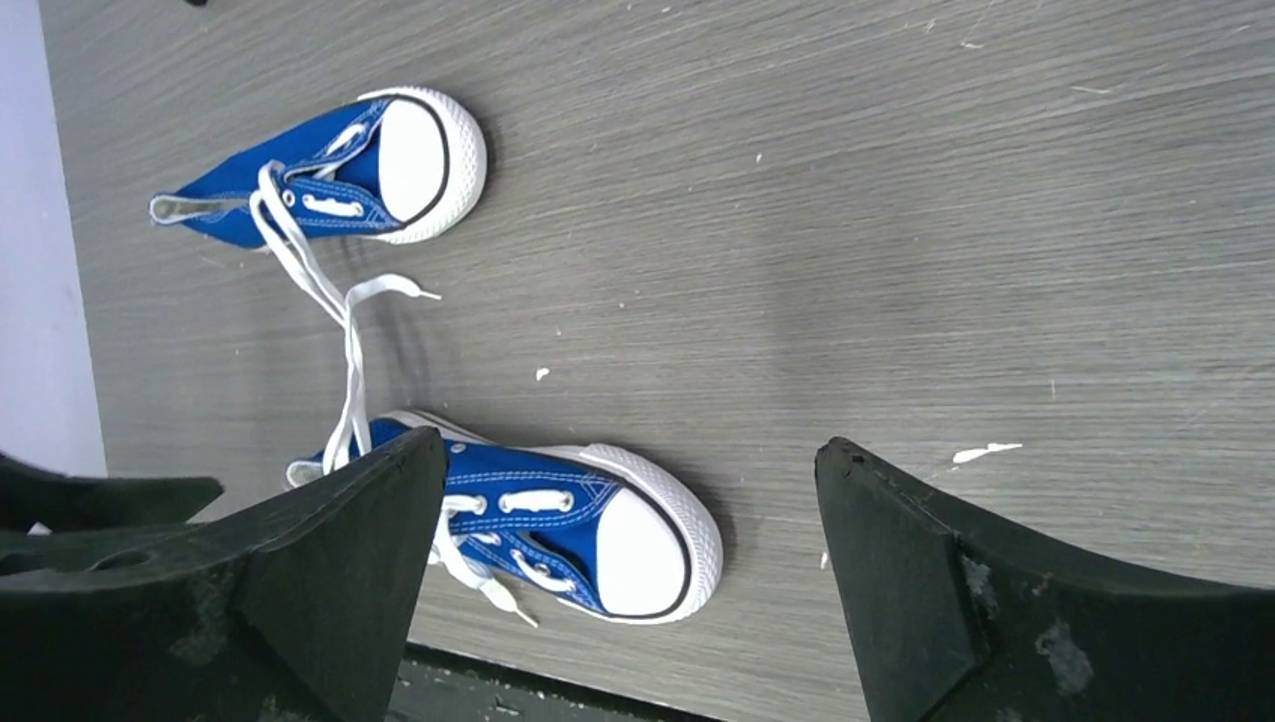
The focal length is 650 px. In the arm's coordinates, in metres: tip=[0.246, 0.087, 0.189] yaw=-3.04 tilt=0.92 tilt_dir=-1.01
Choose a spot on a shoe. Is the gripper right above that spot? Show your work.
Shoe: at (573, 518)
Where the gripper would land: (827, 371)
Error right in the picture ≈ -0.113 m
Error up in the picture ≈ -0.076 m
Picture right, in the arm's axes = (cos(yaw), sin(yaw)) = (cos(-3.04), sin(-3.04)) = (-0.995, -0.101)
Picture up, in the arm's axes = (-sin(yaw), cos(yaw)) = (0.101, -0.995)
Move = error right * picture right + error up * picture up = -0.113 * (-0.995, -0.101) + (-0.076) * (0.101, -0.995) = (0.105, 0.087) m
Goal = tip + move = (0.246, 0.087) + (0.105, 0.087) = (0.351, 0.174) m
Distance to move = sqrt(0.105^2 + 0.087^2) = 0.136 m
Lined up (within 0.02 m)? 0.136 >= 0.02, so no
